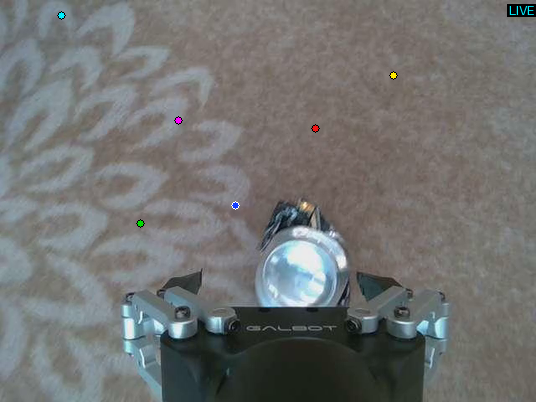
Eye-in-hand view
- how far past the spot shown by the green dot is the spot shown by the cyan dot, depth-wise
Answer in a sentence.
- My estimate is 3.9 cm.
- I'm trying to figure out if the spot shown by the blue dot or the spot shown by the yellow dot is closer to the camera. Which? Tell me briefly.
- The spot shown by the blue dot, it seems.
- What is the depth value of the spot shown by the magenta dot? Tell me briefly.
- 27.2 cm from the camera.
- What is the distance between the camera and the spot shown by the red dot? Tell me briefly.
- Roughly 28.4 cm from the viewpoint.
